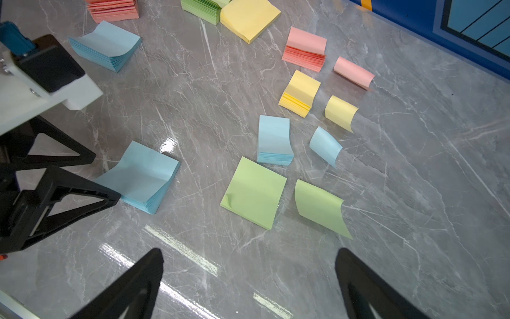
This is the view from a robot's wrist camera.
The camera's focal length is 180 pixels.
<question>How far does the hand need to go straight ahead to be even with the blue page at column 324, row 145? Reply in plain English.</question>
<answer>Roughly 8.4 in ahead of the tips.</answer>
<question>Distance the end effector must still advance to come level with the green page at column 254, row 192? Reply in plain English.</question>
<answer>5.9 in along the approach axis.</answer>
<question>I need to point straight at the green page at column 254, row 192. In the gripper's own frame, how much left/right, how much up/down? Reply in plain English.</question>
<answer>It's 0.2 in right and 2.9 in down.</answer>
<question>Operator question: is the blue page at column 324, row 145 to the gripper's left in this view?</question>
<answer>No.</answer>
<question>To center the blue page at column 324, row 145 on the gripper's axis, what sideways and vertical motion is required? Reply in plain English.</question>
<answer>The gripper should go 4.9 in right and 1.2 in down.</answer>
